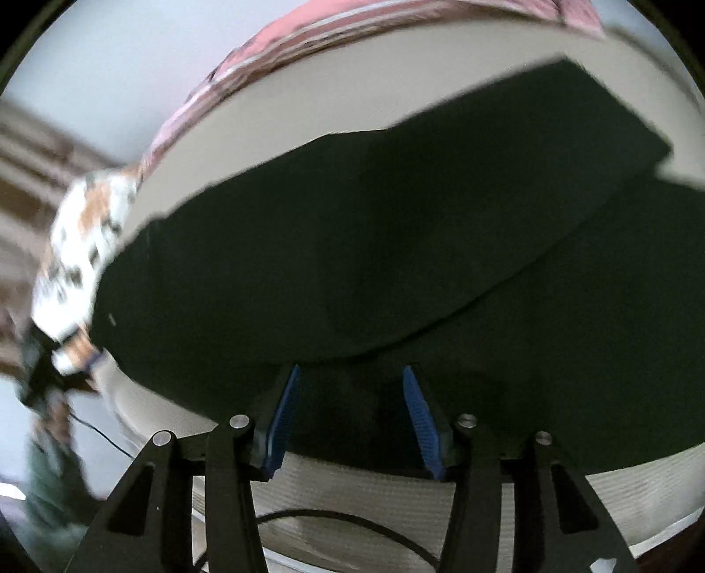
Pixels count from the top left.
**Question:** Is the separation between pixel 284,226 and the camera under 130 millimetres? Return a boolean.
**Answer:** False

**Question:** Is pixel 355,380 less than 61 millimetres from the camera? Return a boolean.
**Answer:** False

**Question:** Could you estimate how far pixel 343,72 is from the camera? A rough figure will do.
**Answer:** About 248 millimetres.

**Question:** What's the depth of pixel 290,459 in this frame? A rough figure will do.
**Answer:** About 152 millimetres.

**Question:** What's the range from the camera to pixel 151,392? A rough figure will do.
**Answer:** About 240 millimetres.

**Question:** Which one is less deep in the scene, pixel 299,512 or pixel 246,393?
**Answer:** Pixel 299,512.

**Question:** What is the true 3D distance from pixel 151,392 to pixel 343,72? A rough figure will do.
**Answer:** About 445 millimetres.

